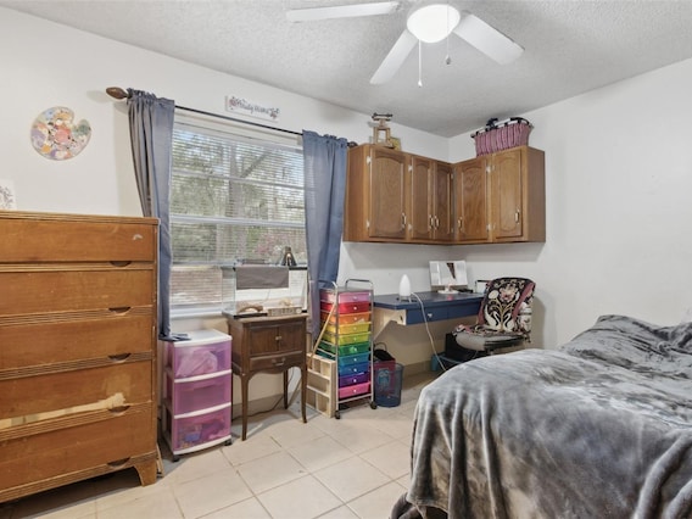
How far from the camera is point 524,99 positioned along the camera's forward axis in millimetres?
3225

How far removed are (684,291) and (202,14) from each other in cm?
357

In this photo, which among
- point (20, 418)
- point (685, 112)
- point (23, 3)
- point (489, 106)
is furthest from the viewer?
point (489, 106)

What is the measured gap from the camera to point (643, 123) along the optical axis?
2773 millimetres

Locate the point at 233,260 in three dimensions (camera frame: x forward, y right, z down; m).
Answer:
(2.88, -0.87, 0.01)

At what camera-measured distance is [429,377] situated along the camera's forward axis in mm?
3784

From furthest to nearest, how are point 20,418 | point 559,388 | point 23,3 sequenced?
1. point 23,3
2. point 20,418
3. point 559,388

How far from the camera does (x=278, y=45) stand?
2417 millimetres

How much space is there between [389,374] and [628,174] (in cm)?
243

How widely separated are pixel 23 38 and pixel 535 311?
13.8 ft

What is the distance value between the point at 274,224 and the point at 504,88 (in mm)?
2166

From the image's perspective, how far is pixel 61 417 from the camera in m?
1.76

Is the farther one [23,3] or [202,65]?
[202,65]

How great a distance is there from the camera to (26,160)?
2.15 meters

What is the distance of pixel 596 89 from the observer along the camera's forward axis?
3040 millimetres

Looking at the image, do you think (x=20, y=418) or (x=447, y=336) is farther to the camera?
(x=447, y=336)

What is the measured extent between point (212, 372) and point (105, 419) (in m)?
0.61

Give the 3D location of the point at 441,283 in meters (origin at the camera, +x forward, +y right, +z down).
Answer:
(3.82, 0.98, 0.24)

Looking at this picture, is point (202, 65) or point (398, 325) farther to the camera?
point (398, 325)

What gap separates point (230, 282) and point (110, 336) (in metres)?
1.04

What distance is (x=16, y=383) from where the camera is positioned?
168cm

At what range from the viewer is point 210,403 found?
2347mm

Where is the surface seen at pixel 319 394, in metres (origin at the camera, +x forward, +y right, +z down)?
(2.93, -0.20, 1.06)
